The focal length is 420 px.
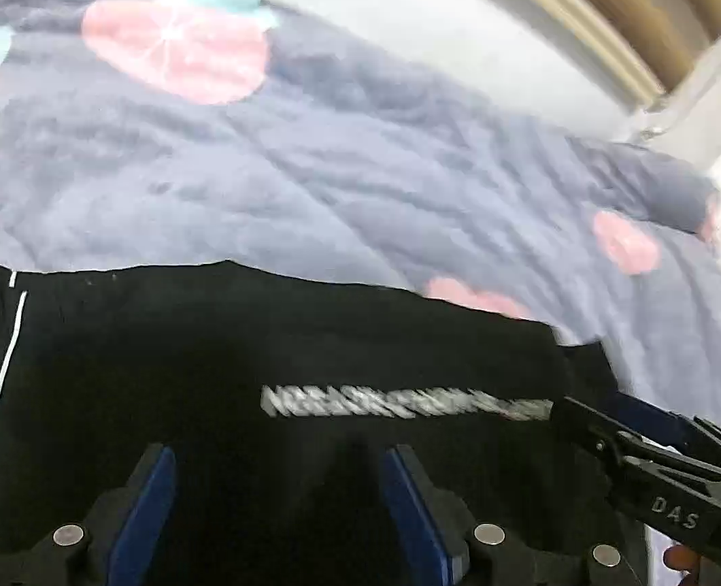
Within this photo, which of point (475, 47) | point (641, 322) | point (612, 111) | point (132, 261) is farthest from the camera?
point (612, 111)

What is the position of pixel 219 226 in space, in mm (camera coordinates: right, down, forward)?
(-96, -48, 277)

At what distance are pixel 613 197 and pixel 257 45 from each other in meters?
0.607

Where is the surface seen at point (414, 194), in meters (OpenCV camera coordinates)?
(0.056, -0.099, 0.416)

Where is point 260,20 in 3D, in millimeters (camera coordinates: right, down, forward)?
(-105, -342, 432)

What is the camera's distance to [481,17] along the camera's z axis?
21.52 inches

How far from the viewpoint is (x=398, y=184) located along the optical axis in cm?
41.2

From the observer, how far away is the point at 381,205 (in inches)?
15.03

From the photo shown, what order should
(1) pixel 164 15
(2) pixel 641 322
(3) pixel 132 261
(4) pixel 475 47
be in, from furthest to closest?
1. (4) pixel 475 47
2. (2) pixel 641 322
3. (1) pixel 164 15
4. (3) pixel 132 261

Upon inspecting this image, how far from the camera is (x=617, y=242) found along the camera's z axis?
0.577 meters

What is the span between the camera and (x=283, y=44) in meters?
0.422

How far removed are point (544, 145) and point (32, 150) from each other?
0.674 m

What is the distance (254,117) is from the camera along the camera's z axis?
14.48 inches

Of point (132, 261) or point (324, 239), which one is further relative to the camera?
point (324, 239)

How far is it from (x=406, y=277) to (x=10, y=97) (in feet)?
1.237

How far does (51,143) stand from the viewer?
0.783 ft

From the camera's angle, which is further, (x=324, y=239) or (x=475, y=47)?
(x=475, y=47)

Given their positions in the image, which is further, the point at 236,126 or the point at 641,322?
the point at 641,322

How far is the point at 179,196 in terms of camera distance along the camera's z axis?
27.5 cm

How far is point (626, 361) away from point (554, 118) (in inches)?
19.54

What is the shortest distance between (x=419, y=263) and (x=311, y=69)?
260 millimetres

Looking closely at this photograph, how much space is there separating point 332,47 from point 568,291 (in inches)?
16.08

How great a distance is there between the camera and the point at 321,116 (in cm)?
41.9
